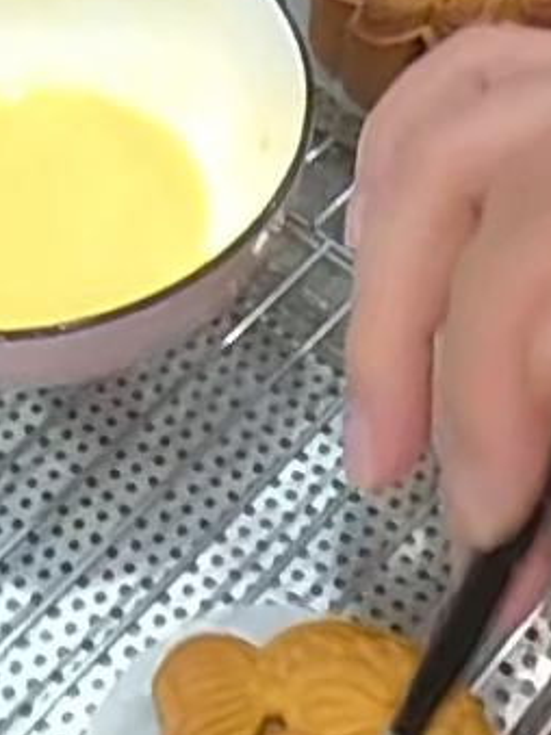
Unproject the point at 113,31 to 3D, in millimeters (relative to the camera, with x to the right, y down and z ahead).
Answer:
(-38, -78, 295)

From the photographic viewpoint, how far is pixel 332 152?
12.65 inches

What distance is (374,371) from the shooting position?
0.19 metres

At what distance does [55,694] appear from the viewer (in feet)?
0.92

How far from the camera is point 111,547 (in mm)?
297

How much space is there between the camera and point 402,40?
0.31 meters

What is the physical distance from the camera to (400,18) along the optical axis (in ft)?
1.02

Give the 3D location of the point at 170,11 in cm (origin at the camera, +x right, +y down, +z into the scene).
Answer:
(-2.4, -8.1, 29.0)

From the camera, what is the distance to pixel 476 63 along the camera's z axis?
0.20 m

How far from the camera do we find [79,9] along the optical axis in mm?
294

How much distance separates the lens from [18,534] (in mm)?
299

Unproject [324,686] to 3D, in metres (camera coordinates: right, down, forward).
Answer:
(0.008, 0.053, 0.220)
